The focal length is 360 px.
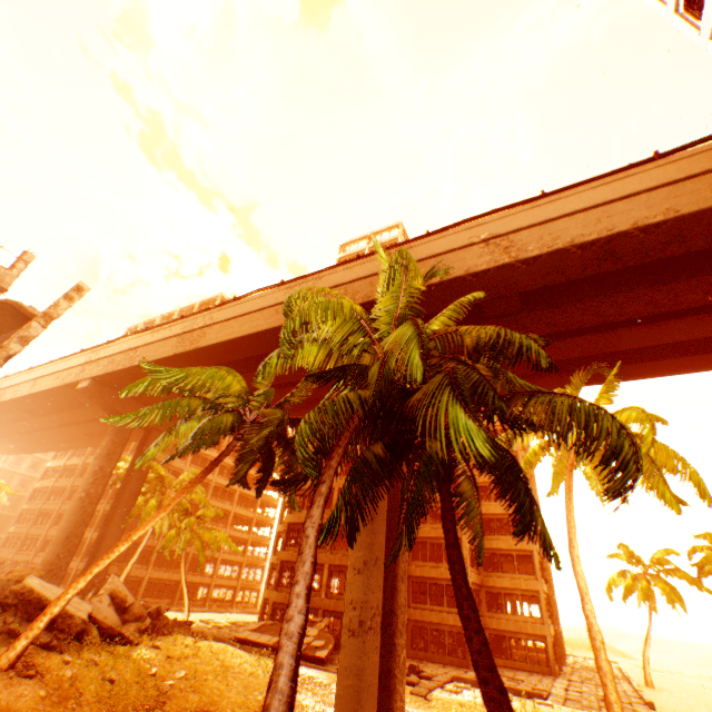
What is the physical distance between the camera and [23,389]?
33.4 m

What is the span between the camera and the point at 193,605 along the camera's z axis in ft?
146

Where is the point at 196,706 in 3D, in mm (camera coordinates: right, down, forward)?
(-5924, 13025, 13211)

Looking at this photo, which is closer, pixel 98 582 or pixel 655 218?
pixel 655 218

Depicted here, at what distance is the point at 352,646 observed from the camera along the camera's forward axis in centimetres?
1316

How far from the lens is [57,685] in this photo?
1082 cm

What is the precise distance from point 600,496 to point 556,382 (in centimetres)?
701

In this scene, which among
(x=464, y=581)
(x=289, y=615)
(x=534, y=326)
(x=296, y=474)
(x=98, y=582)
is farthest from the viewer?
(x=98, y=582)

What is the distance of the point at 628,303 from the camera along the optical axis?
52.5ft

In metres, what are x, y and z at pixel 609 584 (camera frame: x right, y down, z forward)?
(23.75, 21.45, 33.41)

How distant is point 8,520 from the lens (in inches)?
2267

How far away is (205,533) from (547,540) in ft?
89.2

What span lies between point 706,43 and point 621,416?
13.3 metres

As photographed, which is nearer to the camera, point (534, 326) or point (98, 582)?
point (534, 326)

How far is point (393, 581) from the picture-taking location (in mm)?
16406

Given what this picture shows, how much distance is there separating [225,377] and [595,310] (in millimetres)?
16447

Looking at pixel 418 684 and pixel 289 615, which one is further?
pixel 418 684

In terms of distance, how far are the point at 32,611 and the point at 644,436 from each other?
76.5 feet

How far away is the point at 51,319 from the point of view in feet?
52.7

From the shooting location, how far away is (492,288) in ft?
52.8

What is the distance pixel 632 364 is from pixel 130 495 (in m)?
37.0

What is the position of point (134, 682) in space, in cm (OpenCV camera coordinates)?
(-791, 1164, 1270)

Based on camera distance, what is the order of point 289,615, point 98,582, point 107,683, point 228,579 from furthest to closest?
point 228,579 > point 98,582 > point 107,683 > point 289,615
